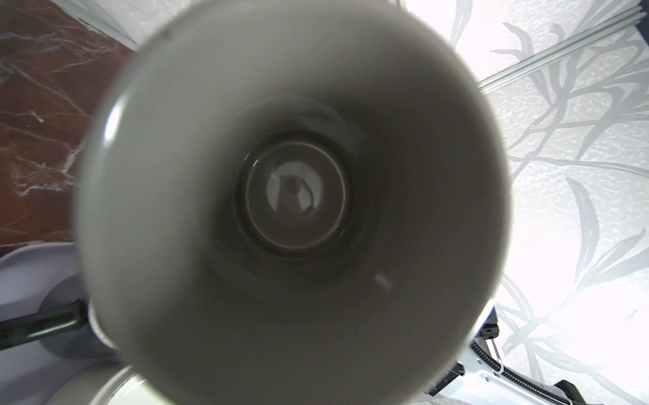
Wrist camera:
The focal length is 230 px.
Q1. How far does the camera sit from the spot at pixel [65, 119] (millimetres)? Use a full sentence.
A1. From the viewpoint of this photo, the spot at pixel [65, 119] is 258mm away.

Q2. The spot at pixel [518, 272] and the spot at pixel [64, 292]: which one is nearer to the camera? Use a full sentence.
A2. Of the spot at pixel [518, 272] and the spot at pixel [64, 292], the one in front from the camera's view is the spot at pixel [64, 292].

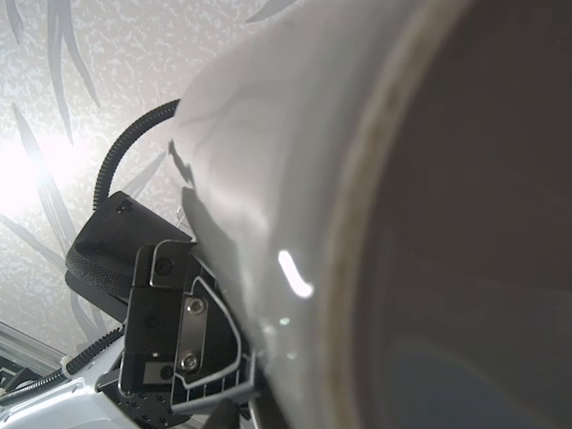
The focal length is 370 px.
Q3. How far does the camera sit from the spot at pixel [257, 18] (millimetres)? Use a full sentence.
A3. From the viewpoint of this photo, the spot at pixel [257, 18] is 566mm away.

Q4. The spot at pixel [29, 31] and the spot at pixel [172, 316]: which one is nearer to the camera? Use a full sentence.
A4. Of the spot at pixel [29, 31] and the spot at pixel [172, 316], the one in front from the camera's view is the spot at pixel [172, 316].

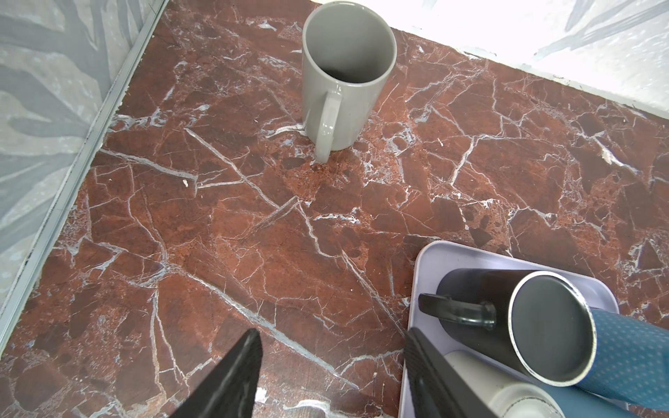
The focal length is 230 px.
Q5. How far does the camera sit from the spot at pixel [600, 121] (millimetres)? Use a full sentence.
A5. From the viewpoint of this photo, the spot at pixel [600, 121] is 375mm away.

Q6. The spot at pixel [421, 320] and the spot at pixel [382, 117]: which one is nearer to the camera? Use a full sentence.
A6. Of the spot at pixel [421, 320] and the spot at pixel [382, 117], the one in front from the camera's view is the spot at pixel [421, 320].

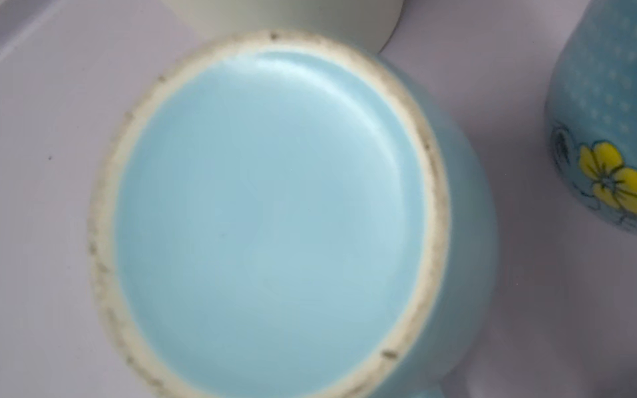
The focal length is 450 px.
Q7. How far does the camera sit from the spot at pixel [10, 192] (millimetres)? Use a full sentence.
A7. From the viewpoint of this photo, the spot at pixel [10, 192] is 218mm away.

Q8. The spot at pixel [130, 176] and the spot at pixel [67, 204]: which one is nearer to the camera? Use a full sentence.
A8. Of the spot at pixel [130, 176] and the spot at pixel [67, 204], the one in front from the camera's view is the spot at pixel [130, 176].

